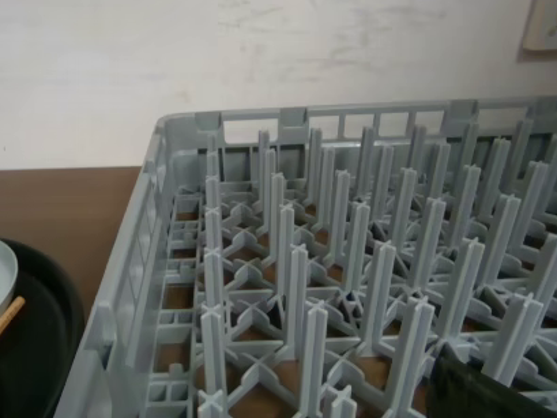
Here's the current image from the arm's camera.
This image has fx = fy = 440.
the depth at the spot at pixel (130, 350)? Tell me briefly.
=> The camera is 237 mm from the spot at pixel (130, 350).
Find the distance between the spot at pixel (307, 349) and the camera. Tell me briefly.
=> I'd say 241 mm.
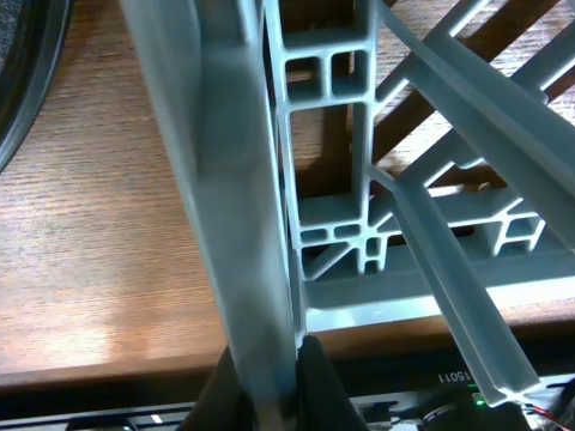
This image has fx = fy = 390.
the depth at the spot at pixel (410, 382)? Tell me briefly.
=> The camera is 248 mm from the spot at pixel (410, 382).
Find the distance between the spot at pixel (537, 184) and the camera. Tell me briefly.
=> I'd say 76 mm.
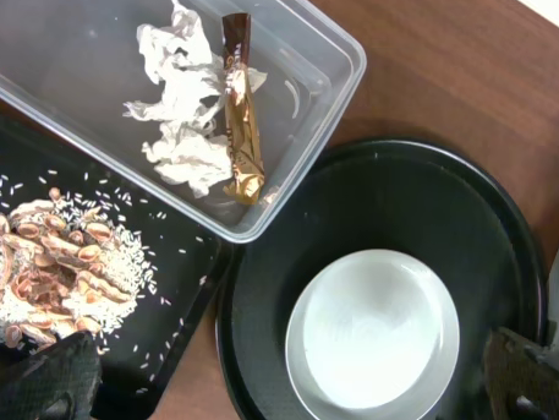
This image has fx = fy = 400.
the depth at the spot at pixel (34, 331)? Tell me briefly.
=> The camera is 344 mm from the spot at pixel (34, 331).
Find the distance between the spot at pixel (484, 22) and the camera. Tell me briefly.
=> I'd say 454 mm.
